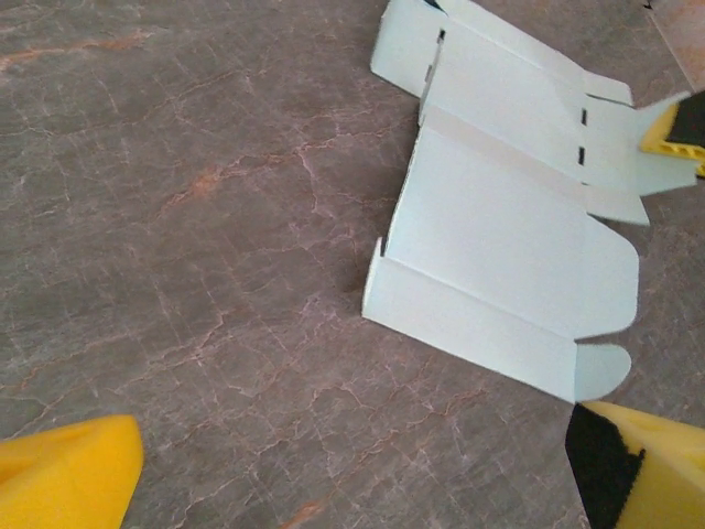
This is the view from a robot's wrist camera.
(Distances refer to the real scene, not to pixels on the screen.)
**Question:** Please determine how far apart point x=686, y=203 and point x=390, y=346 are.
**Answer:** About 35.4 centimeters.

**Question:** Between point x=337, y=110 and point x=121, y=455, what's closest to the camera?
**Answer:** Point x=121, y=455.

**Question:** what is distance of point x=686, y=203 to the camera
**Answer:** About 40.2 centimeters.

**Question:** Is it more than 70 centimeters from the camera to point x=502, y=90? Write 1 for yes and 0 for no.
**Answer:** 0

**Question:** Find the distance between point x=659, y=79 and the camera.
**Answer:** About 47.9 centimeters.

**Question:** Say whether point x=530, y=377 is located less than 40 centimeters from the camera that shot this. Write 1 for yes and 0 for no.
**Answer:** 1

